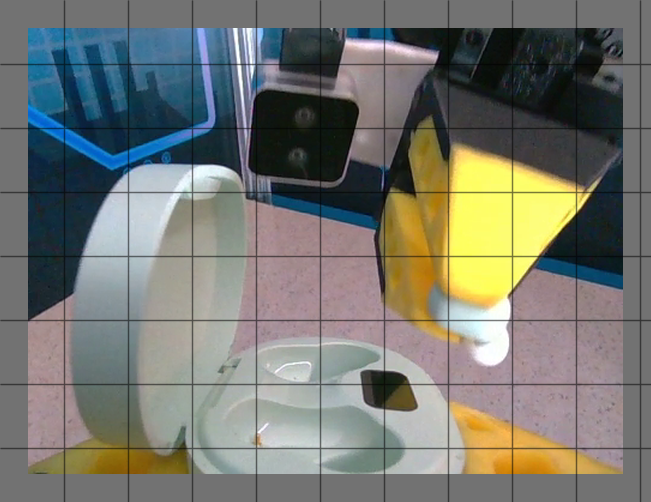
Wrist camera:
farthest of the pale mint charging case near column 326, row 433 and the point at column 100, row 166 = point at column 100, row 166
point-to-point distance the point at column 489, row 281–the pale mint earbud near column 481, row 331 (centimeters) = 1.3
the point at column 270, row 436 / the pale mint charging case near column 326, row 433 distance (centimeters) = 0.8
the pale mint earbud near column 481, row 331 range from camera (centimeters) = 11.8
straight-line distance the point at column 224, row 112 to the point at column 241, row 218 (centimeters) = 76.0
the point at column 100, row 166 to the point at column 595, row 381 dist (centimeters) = 64.4
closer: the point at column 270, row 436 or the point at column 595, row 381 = point at column 270, row 436
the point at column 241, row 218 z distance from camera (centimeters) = 9.0
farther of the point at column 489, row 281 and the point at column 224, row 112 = point at column 224, row 112
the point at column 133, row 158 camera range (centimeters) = 66.1
